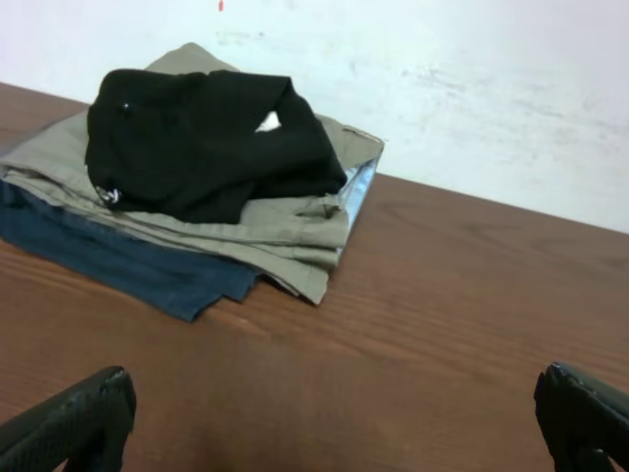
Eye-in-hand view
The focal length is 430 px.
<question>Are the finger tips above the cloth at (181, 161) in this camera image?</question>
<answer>no</answer>
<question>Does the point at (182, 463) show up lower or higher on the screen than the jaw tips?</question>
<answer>lower</answer>
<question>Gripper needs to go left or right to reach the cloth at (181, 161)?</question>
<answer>left</answer>
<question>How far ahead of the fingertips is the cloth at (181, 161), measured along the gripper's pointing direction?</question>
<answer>25.0 cm</answer>
